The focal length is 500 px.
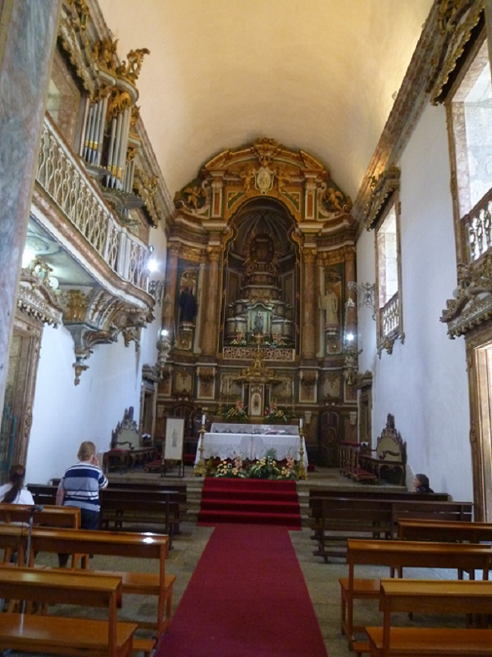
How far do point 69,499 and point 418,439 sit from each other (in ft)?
22.3

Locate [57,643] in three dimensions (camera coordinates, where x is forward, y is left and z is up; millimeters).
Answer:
(2711, 1013, -1698)

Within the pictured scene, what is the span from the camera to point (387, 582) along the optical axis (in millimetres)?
2922

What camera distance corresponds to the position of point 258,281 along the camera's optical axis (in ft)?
60.6

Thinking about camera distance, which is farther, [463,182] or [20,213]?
[463,182]

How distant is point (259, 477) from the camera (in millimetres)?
10312

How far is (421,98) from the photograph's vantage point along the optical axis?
1024 cm

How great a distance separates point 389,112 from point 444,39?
152 inches

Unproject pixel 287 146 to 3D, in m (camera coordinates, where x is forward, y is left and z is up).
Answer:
(18.52, -1.52, 6.69)

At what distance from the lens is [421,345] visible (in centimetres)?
966

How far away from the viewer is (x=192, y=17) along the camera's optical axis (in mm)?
12312

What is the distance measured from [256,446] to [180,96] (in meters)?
9.99

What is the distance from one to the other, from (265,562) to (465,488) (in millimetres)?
3227

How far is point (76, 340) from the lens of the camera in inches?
363

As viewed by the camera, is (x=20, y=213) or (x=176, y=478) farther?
(x=176, y=478)

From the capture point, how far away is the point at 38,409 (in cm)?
804

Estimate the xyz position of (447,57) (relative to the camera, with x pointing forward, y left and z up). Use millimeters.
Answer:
(8273, -3315, 4459)

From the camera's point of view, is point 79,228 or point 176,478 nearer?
point 79,228

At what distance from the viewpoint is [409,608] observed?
9.03ft

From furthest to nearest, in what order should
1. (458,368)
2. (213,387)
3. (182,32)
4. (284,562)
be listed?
(213,387) → (182,32) → (458,368) → (284,562)

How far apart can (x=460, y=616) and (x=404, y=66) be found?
35.3ft

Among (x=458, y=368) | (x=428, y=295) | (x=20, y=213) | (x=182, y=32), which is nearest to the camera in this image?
(x=20, y=213)

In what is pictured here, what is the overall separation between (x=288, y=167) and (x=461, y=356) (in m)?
12.8
